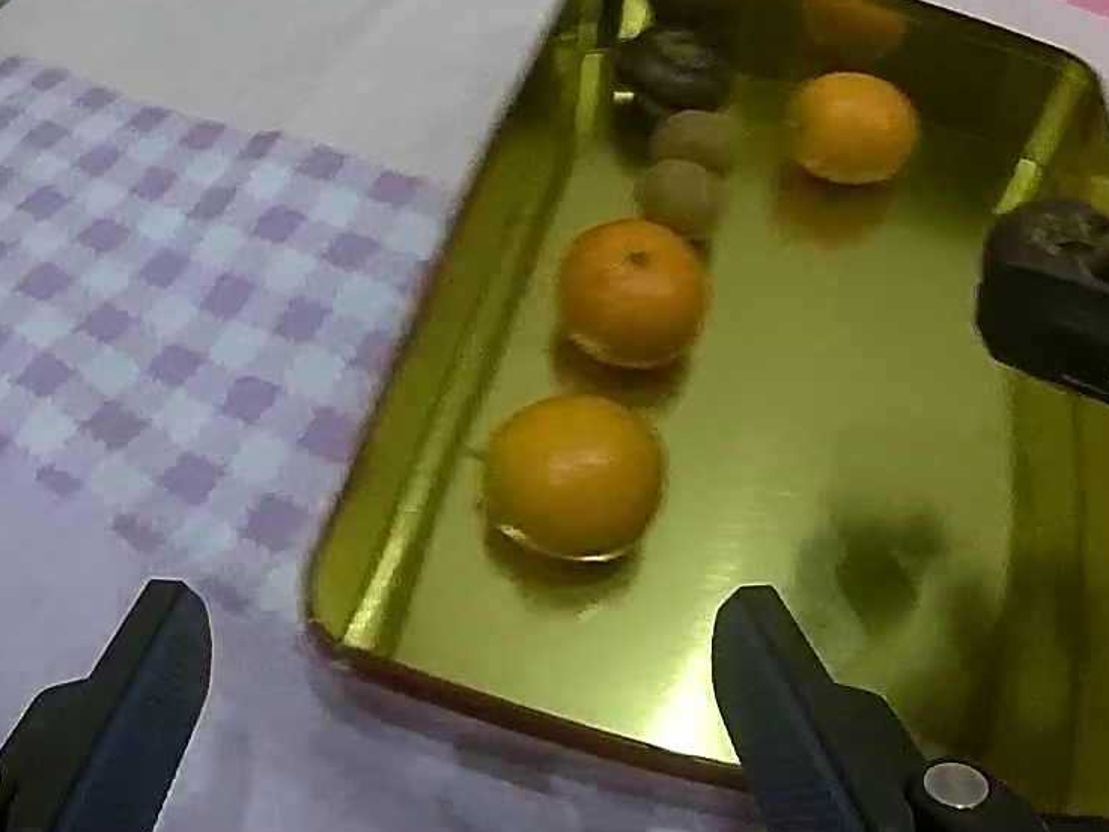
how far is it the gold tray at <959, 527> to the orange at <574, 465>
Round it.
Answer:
~11 cm
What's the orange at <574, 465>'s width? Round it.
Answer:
~4 cm
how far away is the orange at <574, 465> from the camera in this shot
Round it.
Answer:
~19 cm
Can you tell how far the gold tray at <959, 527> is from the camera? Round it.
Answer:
~21 cm
